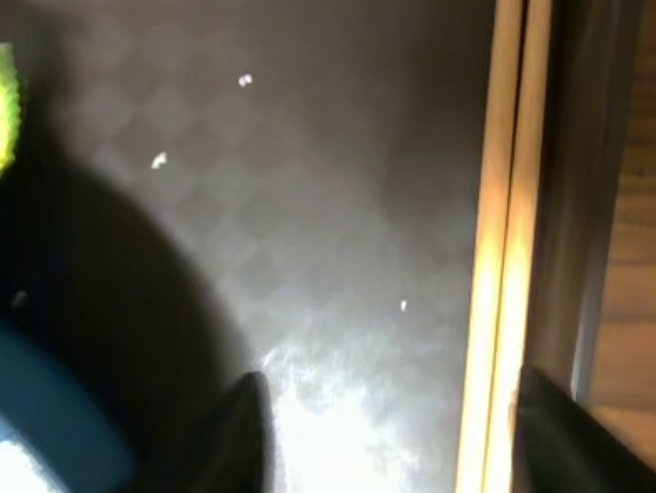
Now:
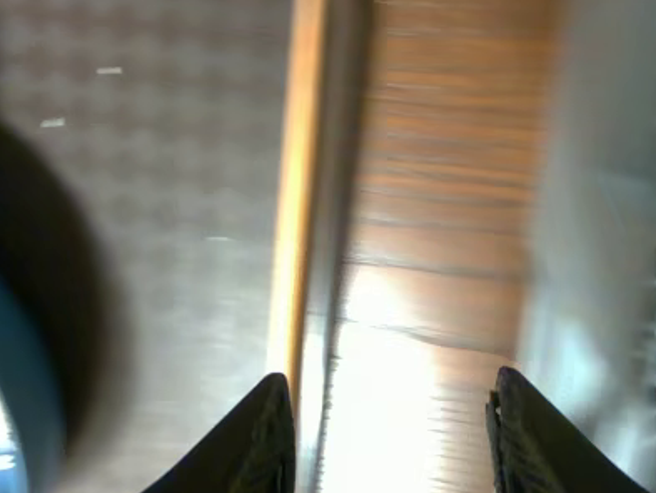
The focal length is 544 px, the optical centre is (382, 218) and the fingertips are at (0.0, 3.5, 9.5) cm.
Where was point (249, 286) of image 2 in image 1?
[431, 391]
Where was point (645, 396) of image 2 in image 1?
out of view
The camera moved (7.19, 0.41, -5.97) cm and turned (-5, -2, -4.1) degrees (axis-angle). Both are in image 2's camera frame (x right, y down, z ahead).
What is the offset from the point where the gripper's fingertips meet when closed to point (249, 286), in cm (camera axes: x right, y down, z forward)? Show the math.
Same point in image 1: (431, 391)
Lens distortion: small
With the camera's turn undone = (431, 391) rotated by (5, 2, 4.1) degrees = (438, 344)
Shift in x = 438 - 249 = 189 px
Pixels from centre = 438 - 382 = 56 px
Depth = (focal length * move right - pixels from centre * move ahead) / shift = (544 * 7.19 - 56 * (-5.97)) / 189 = (3911.36 - (-334.32)) / 189 = 4245.68 / 189 = 22.5 cm
Right of the camera = (x - centre x) * depth / focal length = (249 - 382) * 22.5 / 544 = -5.5 cm
Down from the camera = (y - centre y) * depth / focal length = (286 - 218) * 22.5 / 544 = 2.8 cm
Offset = (right, down, depth) - fingertips = (-5.5, 2.8, 22.5) - (0.0, 3.5, 9.5) = (-5.5, -0.7, 13.0) cm
Between the fingers? no
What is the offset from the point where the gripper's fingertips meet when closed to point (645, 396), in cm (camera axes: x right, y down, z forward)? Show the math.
Same point in image 1: out of view, so can't triangulate
Depth by eye: about 18.9 cm
Right of the camera = (x - centre x) * depth / focal length = (645 - 382) * 18.9 / 544 = 9.1 cm
Down from the camera = (y - centre y) * depth / focal length = (396 - 218) * 18.9 / 544 = 6.2 cm
Offset = (right, down, depth) - fingertips = (9.1, 6.2, 18.9) - (0.0, 3.5, 9.5) = (9.1, 2.7, 9.4) cm
Between the fingers? no
